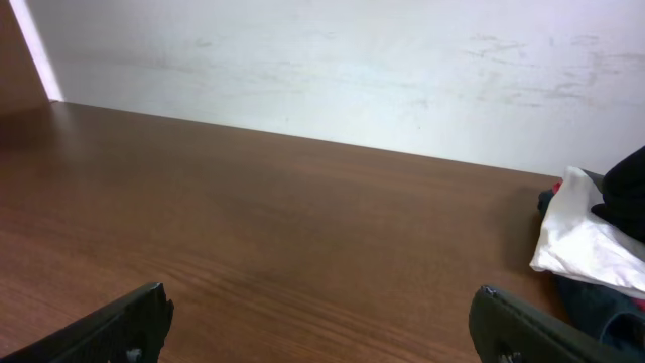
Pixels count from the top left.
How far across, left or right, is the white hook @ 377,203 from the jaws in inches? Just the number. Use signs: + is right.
Not in this picture.
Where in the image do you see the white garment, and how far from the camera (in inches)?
578,242, 11.6 inches
